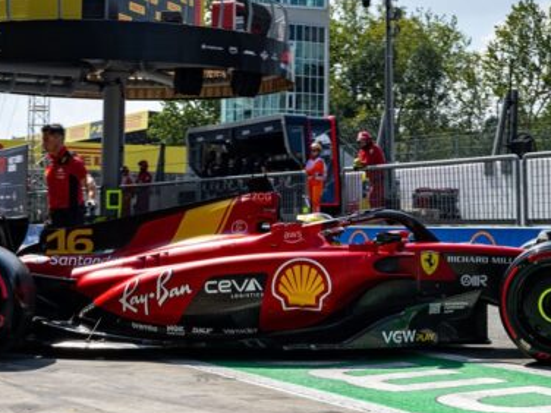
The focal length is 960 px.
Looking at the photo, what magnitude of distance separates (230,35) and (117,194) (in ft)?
13.5

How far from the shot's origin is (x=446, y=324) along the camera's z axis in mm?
5974

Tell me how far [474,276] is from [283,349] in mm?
1303

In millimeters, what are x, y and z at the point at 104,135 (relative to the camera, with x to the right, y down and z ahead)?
(-3970, -1667, 22800)

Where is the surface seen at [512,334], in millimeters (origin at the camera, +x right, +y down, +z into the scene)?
(1393, 758, 5552)

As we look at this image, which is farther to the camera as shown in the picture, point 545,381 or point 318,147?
point 318,147

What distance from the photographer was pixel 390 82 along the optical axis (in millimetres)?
35289

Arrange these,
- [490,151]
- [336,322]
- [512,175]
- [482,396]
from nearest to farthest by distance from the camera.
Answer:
[482,396], [336,322], [512,175], [490,151]

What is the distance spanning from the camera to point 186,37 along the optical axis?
20000mm

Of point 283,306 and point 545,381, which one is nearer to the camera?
point 545,381

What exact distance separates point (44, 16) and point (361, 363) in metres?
16.9

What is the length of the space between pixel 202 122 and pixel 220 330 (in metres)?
74.6

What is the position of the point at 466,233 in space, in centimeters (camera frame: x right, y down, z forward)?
(267, 38, 1319)

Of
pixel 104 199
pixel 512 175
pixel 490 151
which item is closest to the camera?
pixel 512 175

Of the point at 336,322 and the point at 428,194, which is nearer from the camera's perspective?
the point at 336,322

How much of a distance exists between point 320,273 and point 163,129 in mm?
75351

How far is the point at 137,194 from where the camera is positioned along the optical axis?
1951 centimetres

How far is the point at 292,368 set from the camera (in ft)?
19.2

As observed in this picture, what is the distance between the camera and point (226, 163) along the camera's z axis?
81.2ft

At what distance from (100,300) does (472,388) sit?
9.11ft

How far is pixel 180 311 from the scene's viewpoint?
6.34 metres

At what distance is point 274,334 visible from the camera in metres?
6.16

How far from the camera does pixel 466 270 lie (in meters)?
6.00
